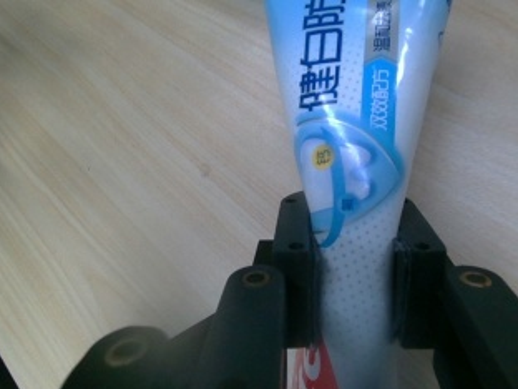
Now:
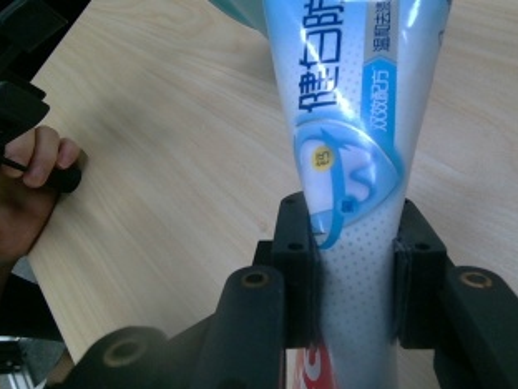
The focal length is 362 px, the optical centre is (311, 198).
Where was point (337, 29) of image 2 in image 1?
moved
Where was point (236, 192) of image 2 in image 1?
[169, 123]
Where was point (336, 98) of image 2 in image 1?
moved
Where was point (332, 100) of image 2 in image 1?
moved
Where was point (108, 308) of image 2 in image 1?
[21, 270]
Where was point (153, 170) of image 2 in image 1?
[61, 94]
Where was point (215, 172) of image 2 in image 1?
[140, 96]
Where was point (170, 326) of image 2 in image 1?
[97, 292]
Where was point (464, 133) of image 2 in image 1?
[467, 44]
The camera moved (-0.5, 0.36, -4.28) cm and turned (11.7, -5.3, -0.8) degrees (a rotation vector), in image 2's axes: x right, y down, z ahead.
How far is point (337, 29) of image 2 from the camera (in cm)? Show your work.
In image 1: it moved, so can't triangulate
Estimated depth ≈ 7.8 cm
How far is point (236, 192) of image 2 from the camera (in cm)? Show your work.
In image 1: (169, 123)
Lens distortion: small
With the camera's turn undone = (169, 123) rotated by (-11.7, 5.3, 0.8) degrees = (209, 197)
Parallax in x = 209 - 236 = -27 px
Pixels from centre = 209 - 311 = -102 px
Depth = (focal length × move right - pixels from centre × move ahead) / parallax = (362 × (-0.5) - (-102) × (-4.28)) / (-27) = (-181 - 436.56) / (-27) = -617.56 / (-27) = 22.9 cm
